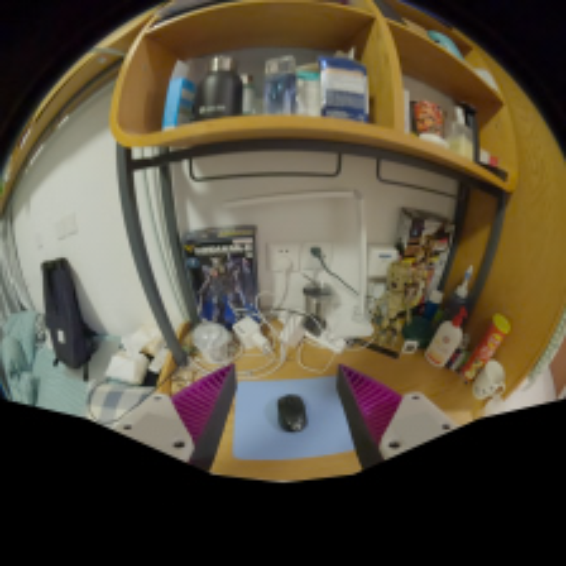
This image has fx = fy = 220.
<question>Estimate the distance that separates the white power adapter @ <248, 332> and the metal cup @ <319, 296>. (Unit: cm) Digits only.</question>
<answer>21.8</answer>
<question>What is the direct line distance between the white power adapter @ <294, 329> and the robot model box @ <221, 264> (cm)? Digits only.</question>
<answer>25.5</answer>
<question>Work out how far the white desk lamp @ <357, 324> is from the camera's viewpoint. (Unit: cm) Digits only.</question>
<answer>65.8</answer>
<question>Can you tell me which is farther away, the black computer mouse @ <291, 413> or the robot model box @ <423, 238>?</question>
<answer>robot model box</answer>
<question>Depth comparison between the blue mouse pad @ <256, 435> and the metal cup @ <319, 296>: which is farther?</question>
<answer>metal cup</answer>
